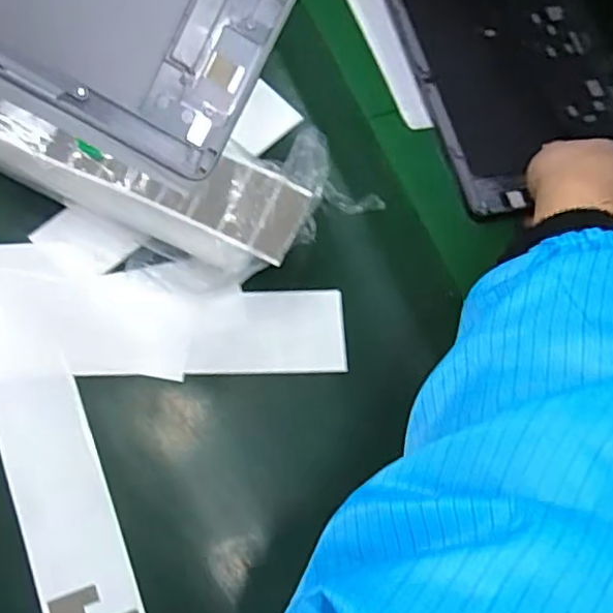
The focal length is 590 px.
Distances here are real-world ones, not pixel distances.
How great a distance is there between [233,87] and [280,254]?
5.78 inches

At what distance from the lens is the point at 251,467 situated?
1.233 feet

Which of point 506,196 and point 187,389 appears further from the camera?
point 506,196

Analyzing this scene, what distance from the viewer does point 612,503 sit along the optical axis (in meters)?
0.19

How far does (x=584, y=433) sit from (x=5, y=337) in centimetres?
33.7

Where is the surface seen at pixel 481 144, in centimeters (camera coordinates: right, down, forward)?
(13.0, -12.2, 49.9)

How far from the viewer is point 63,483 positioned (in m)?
0.36

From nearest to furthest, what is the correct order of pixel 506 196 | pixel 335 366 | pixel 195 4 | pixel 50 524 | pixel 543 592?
pixel 543 592, pixel 195 4, pixel 50 524, pixel 335 366, pixel 506 196

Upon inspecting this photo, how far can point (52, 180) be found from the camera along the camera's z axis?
0.40 metres

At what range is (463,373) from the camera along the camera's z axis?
0.26 meters

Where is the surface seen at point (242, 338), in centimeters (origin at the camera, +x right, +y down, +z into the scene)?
(-4.5, 2.3, 40.8)

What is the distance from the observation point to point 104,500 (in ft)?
1.17

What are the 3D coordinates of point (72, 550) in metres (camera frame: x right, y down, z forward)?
(-0.144, 0.151, 0.339)

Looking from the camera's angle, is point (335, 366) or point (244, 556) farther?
point (335, 366)

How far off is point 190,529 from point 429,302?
8.55 inches

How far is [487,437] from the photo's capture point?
217 millimetres

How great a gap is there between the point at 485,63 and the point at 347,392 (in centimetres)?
30.8

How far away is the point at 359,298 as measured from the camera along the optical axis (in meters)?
0.43

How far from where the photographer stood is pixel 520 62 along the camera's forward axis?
54.6cm

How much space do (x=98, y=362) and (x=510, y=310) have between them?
254 mm

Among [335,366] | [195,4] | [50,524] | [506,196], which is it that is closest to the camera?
[195,4]

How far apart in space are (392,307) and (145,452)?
0.19 m

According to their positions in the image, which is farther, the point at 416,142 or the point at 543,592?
the point at 416,142
